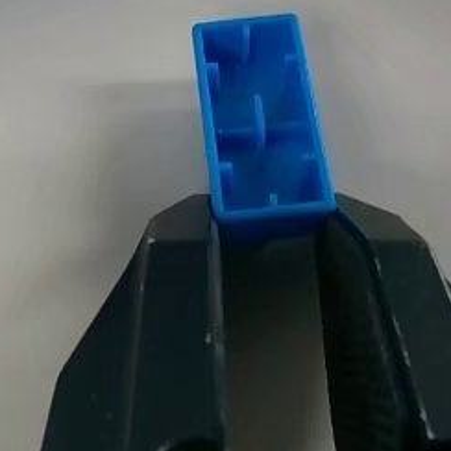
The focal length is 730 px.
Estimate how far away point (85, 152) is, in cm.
10.4
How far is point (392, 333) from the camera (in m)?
0.066
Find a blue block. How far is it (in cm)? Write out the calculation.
Position in the image: (265, 152)
Edge pixels: (203, 133), (317, 121)
Span in the image = sqrt((317 - 203)^2 + (133 - 121)^2) = 115 px
Real span ≈ 1.5 cm
Depth = focal length * real span / span in the image = 730 * 1.5 / 115 = 9.5 cm
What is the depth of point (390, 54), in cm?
11.2
